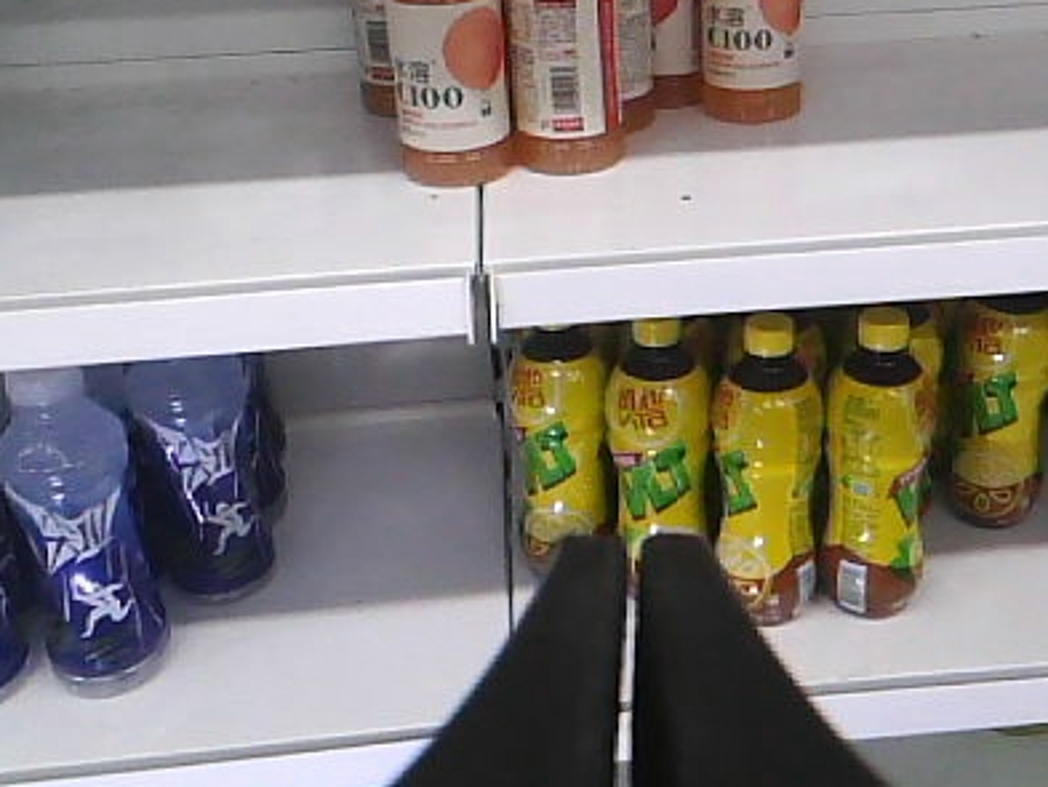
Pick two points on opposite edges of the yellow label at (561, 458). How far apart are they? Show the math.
True size ≈ 5.0 cm
Opposite edges: (524, 460), (601, 457)
Size in the image = √((601 − 524)² + (460 − 457)²) = 77 px
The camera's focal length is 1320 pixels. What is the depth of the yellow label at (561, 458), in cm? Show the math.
Depth = focal length × true size / size in the image = 1320 × 5.0 / 77 = 85.7 cm
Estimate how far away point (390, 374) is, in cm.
108.2
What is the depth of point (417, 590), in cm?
89.3
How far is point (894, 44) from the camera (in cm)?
95.8
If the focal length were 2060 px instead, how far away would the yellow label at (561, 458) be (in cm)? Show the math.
Depth = focal length × true size / size in the image = 2060 × 5.0 / 77 = 133.8 cm
